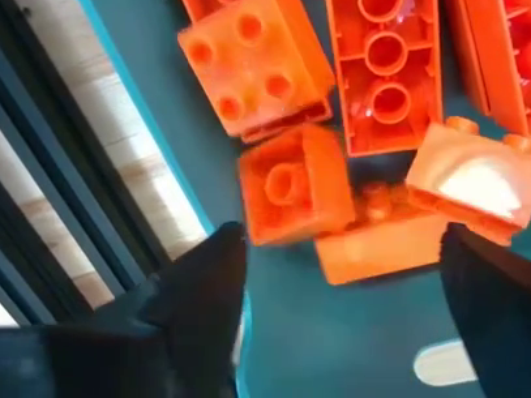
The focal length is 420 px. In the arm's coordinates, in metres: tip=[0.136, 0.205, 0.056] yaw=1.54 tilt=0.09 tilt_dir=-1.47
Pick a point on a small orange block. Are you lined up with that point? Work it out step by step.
Small orange block: pixel (375, 242)
Where the gripper would land: (345, 199)
Error right in the picture ≈ 0.011 m
Error up in the picture ≈ -0.018 m
Picture right, in the arm's axes = (cos(yaw), sin(yaw)) = (cos(1.54), sin(1.54)) = (0.031, 1.000)
Picture up, in the arm's axes = (-sin(yaw), cos(yaw)) = (-1.000, 0.031)
Move = error right * picture right + error up * picture up = 0.011 * (0.031, 1.000) + (-0.018) * (-1.000, 0.031) = (0.018, 0.010) m
Goal = tip + move = (0.136, 0.205) + (0.018, 0.010) = (0.154, 0.215) m
Length of the move = sqrt(0.018^2 + 0.010^2) = 0.021 m
Lined up (within 0.02 m)? 0.021 >= 0.02, so no
